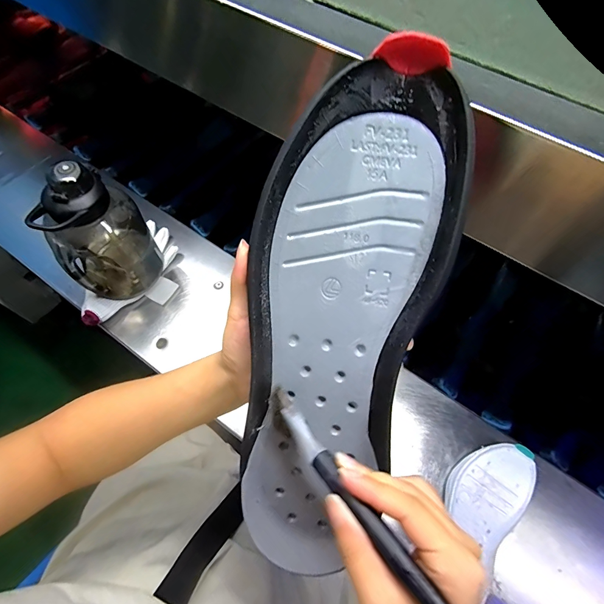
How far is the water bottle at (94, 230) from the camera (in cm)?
51.9
